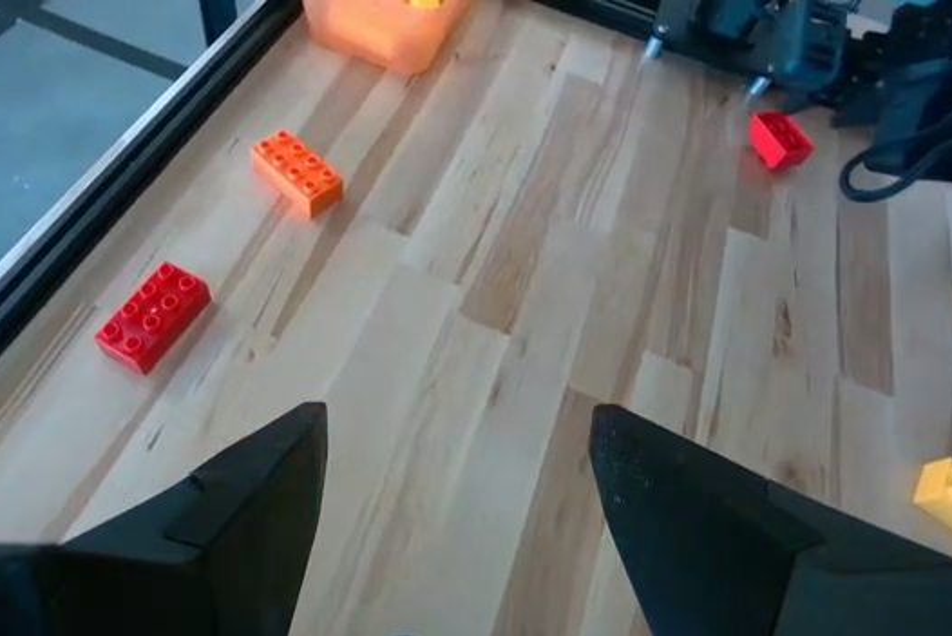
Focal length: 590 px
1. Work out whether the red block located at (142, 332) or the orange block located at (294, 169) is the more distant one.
The orange block
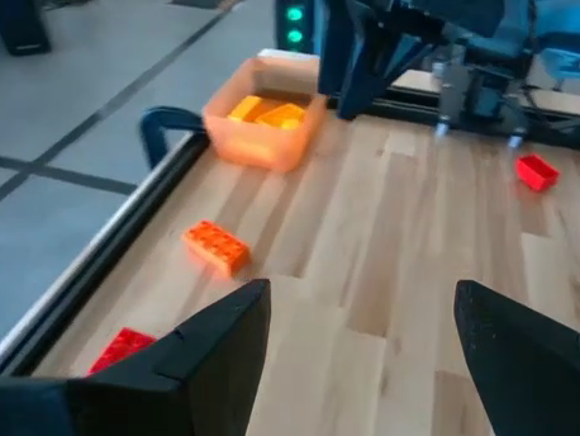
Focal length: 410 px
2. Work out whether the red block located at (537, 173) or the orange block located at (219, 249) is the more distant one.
The red block
